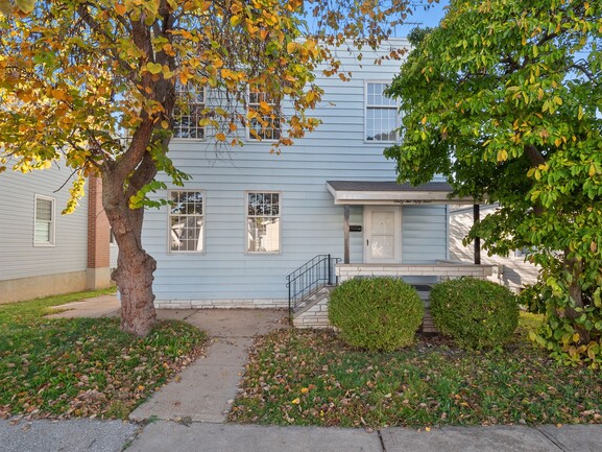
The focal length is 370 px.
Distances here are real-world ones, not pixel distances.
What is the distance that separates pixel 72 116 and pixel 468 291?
611 cm

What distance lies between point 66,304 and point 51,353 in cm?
609

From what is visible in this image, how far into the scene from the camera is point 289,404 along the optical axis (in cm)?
393

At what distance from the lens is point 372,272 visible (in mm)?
7002

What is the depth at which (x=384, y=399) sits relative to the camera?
395 cm

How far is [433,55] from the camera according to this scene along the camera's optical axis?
5024mm

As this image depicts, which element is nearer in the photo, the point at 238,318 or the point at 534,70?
the point at 534,70

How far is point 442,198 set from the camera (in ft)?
26.1

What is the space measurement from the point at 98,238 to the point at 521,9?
16160 mm

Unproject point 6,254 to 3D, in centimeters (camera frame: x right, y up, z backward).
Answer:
(-859, -82, -1085)

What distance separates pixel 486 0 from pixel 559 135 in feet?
6.11

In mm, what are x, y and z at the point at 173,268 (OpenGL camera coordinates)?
(-3225, -1085, -9344)

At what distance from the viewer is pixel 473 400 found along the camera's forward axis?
13.0ft

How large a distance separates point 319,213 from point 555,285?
5656mm

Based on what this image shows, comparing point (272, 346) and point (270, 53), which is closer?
point (270, 53)

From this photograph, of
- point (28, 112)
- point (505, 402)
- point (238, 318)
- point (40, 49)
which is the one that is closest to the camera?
point (505, 402)

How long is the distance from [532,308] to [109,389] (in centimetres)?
592

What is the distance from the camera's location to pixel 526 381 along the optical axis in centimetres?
441

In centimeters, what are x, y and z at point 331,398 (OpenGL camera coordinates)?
(33, -189, -401)

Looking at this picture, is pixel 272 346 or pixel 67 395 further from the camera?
pixel 272 346

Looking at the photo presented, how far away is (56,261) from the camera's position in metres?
13.2

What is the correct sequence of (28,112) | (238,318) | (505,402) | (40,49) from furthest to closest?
(238,318)
(28,112)
(40,49)
(505,402)

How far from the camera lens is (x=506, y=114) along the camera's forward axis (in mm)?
4627
